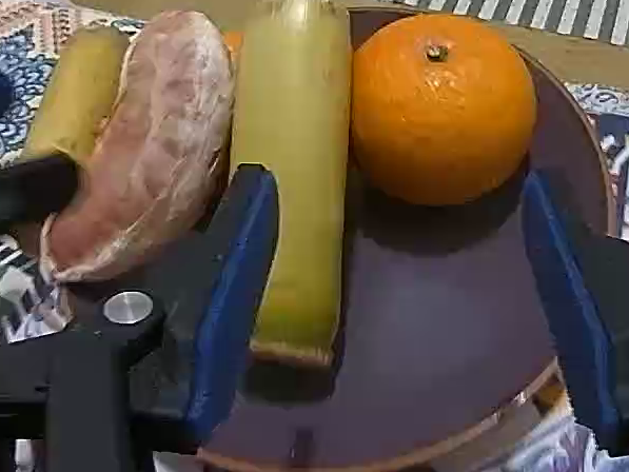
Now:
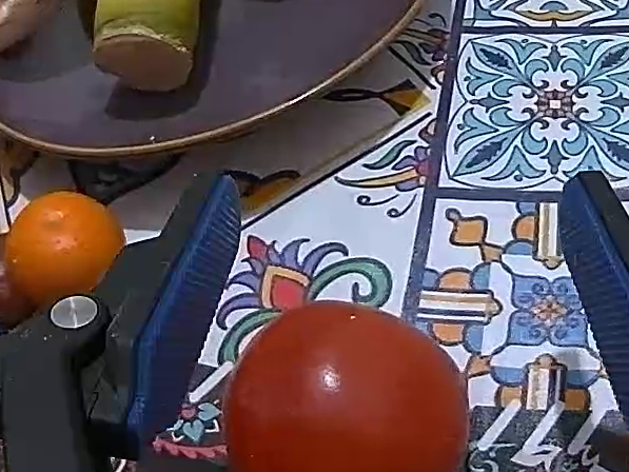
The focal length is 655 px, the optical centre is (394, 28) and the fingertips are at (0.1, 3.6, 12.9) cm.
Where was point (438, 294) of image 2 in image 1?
out of view
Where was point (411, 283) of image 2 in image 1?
out of view
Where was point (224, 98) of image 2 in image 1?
[363, 397]
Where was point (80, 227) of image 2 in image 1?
out of view
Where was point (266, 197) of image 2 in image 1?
out of view
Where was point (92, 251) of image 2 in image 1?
out of view
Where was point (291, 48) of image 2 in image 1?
[436, 348]
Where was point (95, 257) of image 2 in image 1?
out of view
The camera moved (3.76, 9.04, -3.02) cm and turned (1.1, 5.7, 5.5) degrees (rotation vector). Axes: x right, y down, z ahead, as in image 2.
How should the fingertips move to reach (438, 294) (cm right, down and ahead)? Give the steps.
Match in image 1: out of view, so can't triangulate
Depth ≈ 15.5 cm
Right of the camera ≈ 1.1 cm
Down from the camera ≈ 6.7 cm
From the fingertips = (right, down, depth) − fingertips = (1.1, 6.7, 15.5) − (0.1, 3.6, 12.9) = (1.0, 3.1, 2.6) cm
Between the fingers? no
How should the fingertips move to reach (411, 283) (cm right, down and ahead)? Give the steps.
Match in image 1: out of view, so can't triangulate
Depth ≈ 15.9 cm
Right of the camera ≈ 0.4 cm
Down from the camera ≈ 6.6 cm
From the fingertips = (right, down, depth) − fingertips = (0.4, 6.6, 15.9) − (0.1, 3.6, 12.9) = (0.3, 3.0, 3.0) cm
Between the fingers? no
